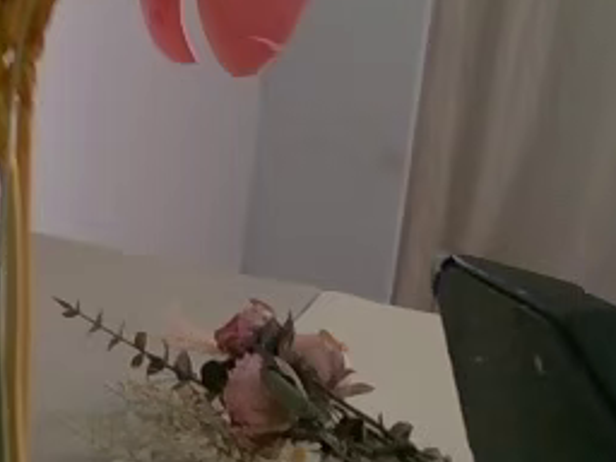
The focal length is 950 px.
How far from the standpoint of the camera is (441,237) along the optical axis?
1.49 metres

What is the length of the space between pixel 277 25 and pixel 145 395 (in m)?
0.45

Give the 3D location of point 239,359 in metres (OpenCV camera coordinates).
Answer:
(-0.036, 0.066, 0.490)

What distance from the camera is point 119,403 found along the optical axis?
544 millimetres

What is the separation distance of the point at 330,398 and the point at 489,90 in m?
1.01

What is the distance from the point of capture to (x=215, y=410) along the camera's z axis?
0.48m

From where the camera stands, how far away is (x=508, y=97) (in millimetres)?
1404

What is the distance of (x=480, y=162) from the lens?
1.44 m

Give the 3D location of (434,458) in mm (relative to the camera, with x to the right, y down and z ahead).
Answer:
(59, 109, 474)

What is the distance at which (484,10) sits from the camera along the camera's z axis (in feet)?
4.51

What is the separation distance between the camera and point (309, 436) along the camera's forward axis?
453 mm

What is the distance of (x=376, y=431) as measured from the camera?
48.0 centimetres

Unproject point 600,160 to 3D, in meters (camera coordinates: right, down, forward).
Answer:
(0.391, -0.098, 1.390)

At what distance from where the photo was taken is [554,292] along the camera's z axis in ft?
0.30
